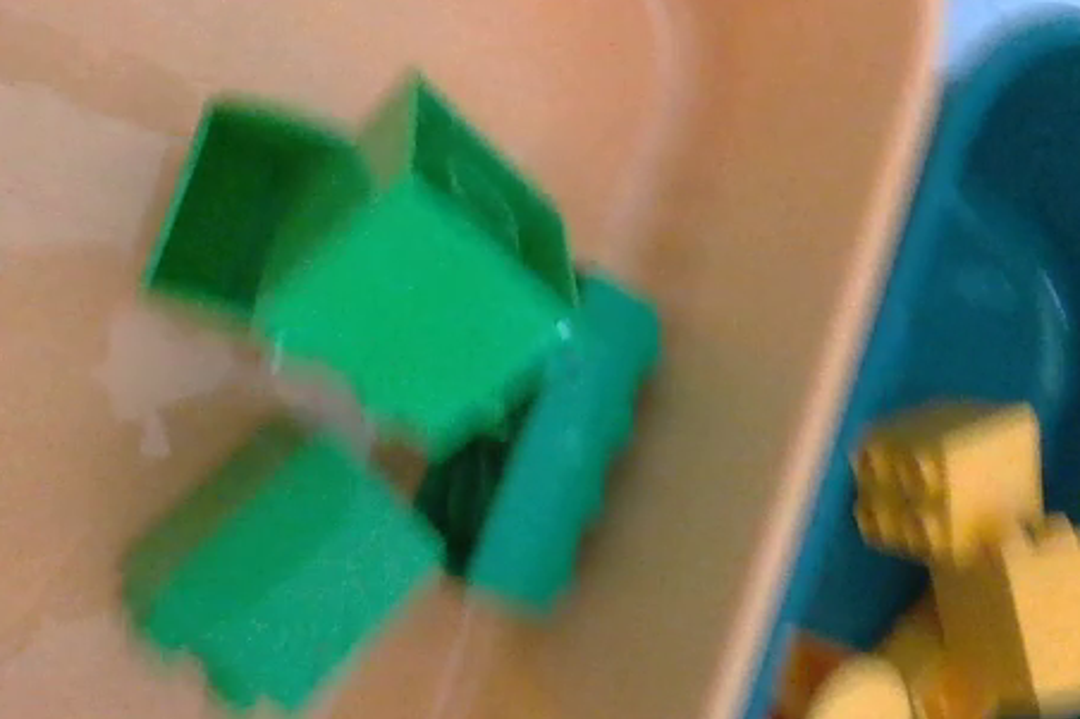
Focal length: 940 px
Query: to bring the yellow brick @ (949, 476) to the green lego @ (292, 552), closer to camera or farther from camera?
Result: closer
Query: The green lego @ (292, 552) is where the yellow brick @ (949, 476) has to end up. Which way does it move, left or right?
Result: left
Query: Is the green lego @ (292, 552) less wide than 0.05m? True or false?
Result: true
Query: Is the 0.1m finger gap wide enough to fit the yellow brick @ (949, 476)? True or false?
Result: true
